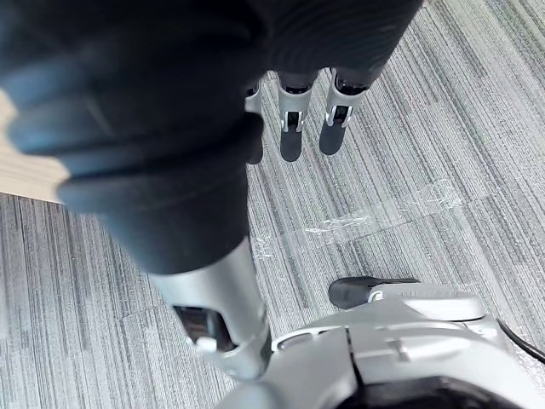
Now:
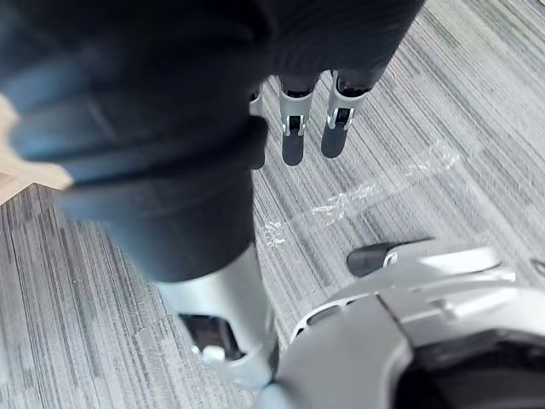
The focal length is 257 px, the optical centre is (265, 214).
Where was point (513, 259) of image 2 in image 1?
[493, 315]
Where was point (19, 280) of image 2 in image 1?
[23, 248]
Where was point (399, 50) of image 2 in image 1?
[420, 70]
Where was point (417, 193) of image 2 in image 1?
[410, 231]
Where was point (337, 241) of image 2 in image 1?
[323, 266]
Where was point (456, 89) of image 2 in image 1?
[473, 125]
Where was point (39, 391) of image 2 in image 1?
[33, 352]
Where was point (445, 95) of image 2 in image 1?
[460, 130]
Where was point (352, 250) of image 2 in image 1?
[336, 278]
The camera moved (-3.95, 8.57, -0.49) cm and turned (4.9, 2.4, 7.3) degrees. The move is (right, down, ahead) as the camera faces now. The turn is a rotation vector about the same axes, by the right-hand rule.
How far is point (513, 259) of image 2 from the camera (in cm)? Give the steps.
In image 1: (493, 315)
Lens distortion: small
With the camera's turn undone = (493, 315) rotated by (-4.9, -2.4, -7.3) degrees = (494, 307)
Parallax in y = 307 - 259 = 48 px
Pixels from centre = 307 - 214 = 93 px
Depth = (focal length · move down - pixels from centre · move ahead) / parallax = (257 · 8.57 - 93 · (-0.49)) / 48 = (2202.49 - (-45.57)) / 48 = 2248.06 / 48 = 46.8 cm
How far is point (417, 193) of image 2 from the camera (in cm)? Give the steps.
In image 1: (410, 231)
Lens distortion: small
With the camera's turn undone = (410, 231) rotated by (-4.9, -2.4, -7.3) degrees = (399, 235)
Parallax in y = 235 - 193 = 42 px
Pixels from centre = 235 - 214 = 21 px
Depth = (focal length · move down - pixels from centre · move ahead) / parallax = (257 · 8.57 - 21 · (-0.49)) / 42 = (2202.49 - (-10.29)) / 42 = 2212.78 / 42 = 52.7 cm
